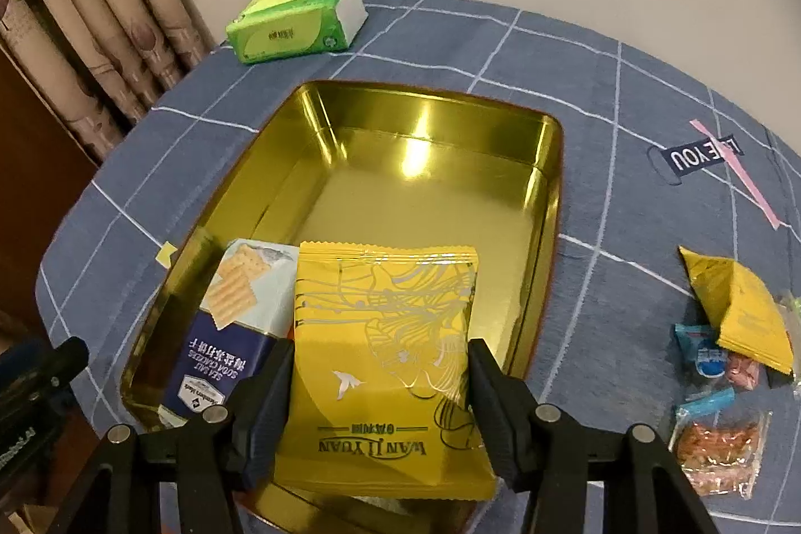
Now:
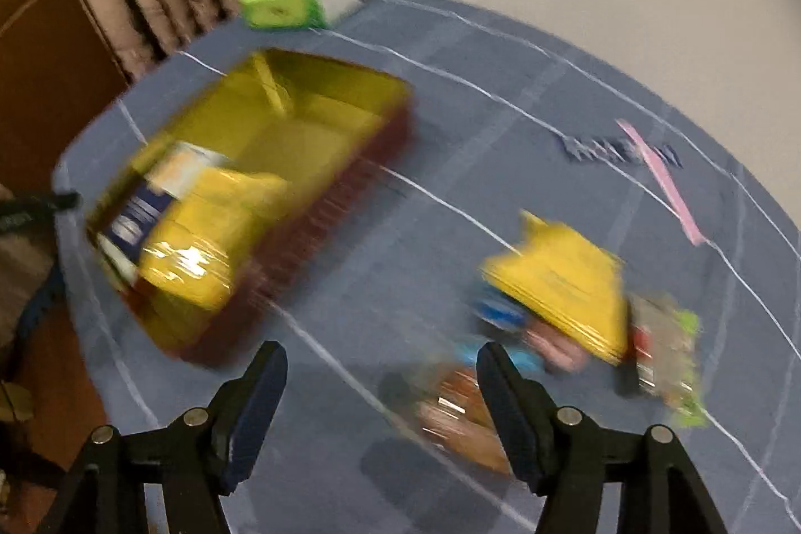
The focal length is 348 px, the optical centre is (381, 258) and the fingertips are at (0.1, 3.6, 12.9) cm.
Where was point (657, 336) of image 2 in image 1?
[792, 332]
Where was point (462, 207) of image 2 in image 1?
[626, 255]
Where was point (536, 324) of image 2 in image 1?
[733, 361]
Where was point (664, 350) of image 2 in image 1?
[797, 340]
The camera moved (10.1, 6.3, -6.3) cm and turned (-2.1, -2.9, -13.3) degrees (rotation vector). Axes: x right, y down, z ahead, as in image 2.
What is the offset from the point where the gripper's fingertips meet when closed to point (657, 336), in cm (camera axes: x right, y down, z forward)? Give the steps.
Match in image 1: (792, 332)
Lens distortion: too large to triangulate
Depth ~ 14.8 cm
Right of the camera ~ 15.7 cm
Down from the camera ~ 4.5 cm
From the fingertips = (right, down, depth) - fingertips = (15.7, 4.5, 14.8) - (0.1, 3.6, 12.9) = (15.6, 0.9, 1.9) cm
Between the fingers? no
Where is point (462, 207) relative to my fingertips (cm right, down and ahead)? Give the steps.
Match in image 1: (626, 255)
Lens distortion: too large to triangulate
Depth ~ 23.0 cm
Right of the camera = (x - centre x) * depth / focal length = (462 - 381) * 23.0 / 348 = 5.4 cm
Down from the camera = (y - centre y) * depth / focal length = (207 - 258) * 23.0 / 348 = -3.4 cm
From the fingertips = (right, down, depth) - fingertips = (5.4, -3.4, 23.0) - (0.1, 3.6, 12.9) = (5.3, -7.0, 10.1) cm
Between the fingers? no
